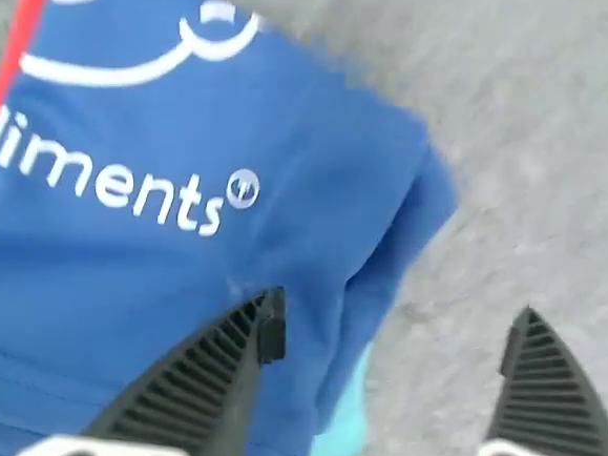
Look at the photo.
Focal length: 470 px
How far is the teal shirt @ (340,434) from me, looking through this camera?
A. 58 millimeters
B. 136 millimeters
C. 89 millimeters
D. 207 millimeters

D

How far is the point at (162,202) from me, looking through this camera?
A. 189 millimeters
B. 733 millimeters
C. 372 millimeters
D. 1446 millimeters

A

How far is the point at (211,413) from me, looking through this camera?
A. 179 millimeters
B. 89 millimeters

B

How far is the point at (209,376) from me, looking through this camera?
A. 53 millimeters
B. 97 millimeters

B

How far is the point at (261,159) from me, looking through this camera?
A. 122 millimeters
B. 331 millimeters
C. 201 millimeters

C

